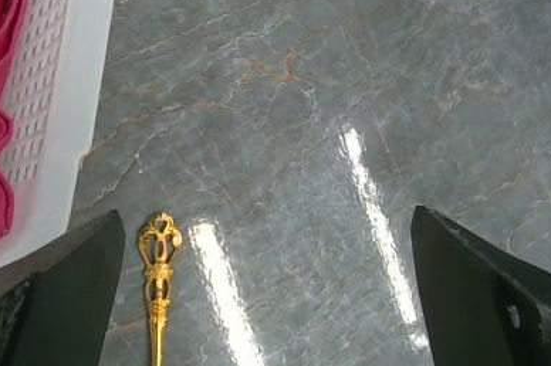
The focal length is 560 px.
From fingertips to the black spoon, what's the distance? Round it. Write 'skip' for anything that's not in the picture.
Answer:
skip
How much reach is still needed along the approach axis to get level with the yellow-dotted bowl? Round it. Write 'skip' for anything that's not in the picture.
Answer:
skip
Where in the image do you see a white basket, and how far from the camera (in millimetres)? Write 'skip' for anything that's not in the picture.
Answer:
(80, 23), 229 mm
